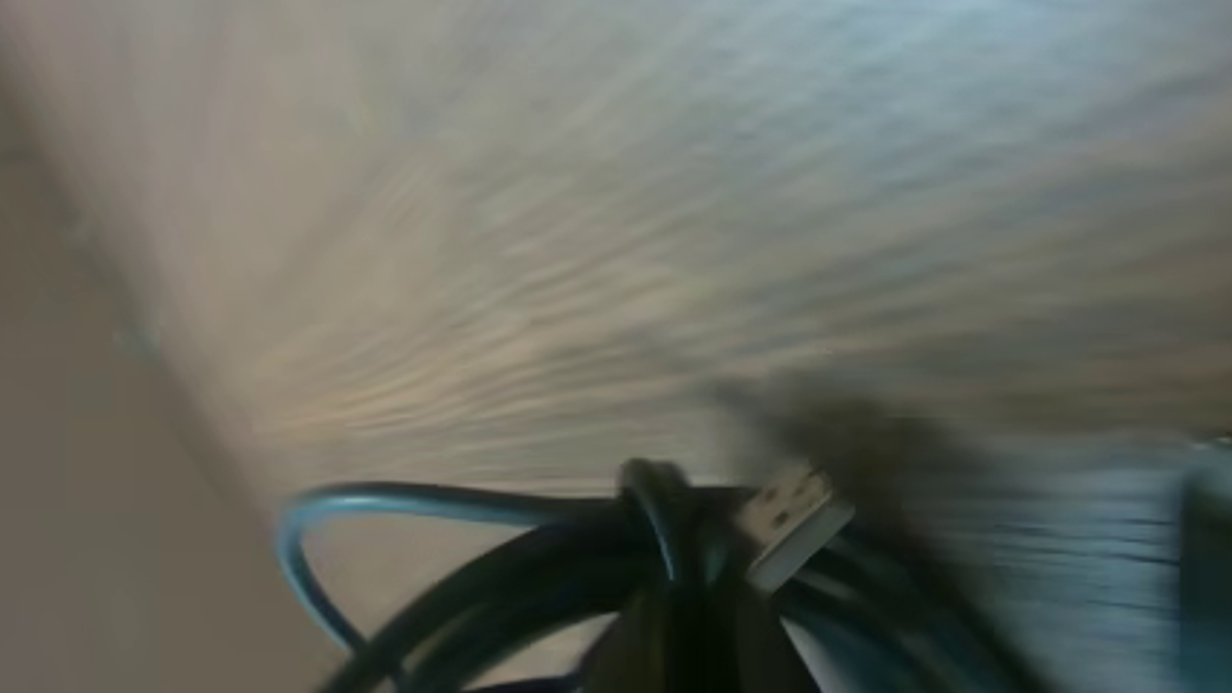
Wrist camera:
[request] I'm curious how wide the pale plug @ (787, 514) is. Tell me briefly.
[reply] 12 mm wide.
[request] In this picture, how far from the camera is the pale plug @ (787, 514)? Tell me briefly.
[reply] 106 mm from the camera.
